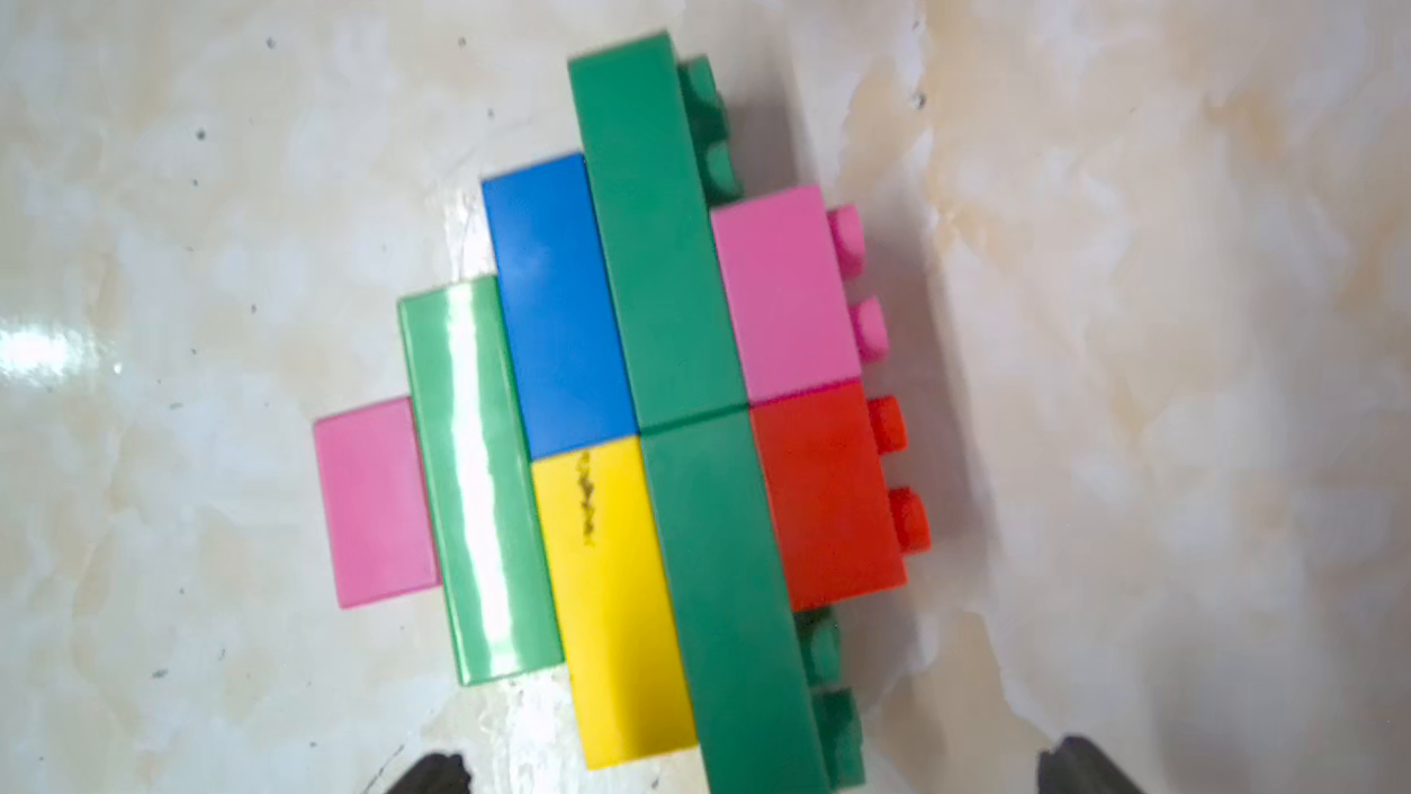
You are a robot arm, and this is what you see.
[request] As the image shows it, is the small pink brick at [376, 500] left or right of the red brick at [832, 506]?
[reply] left
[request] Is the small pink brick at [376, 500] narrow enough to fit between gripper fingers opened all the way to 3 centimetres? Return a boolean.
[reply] true
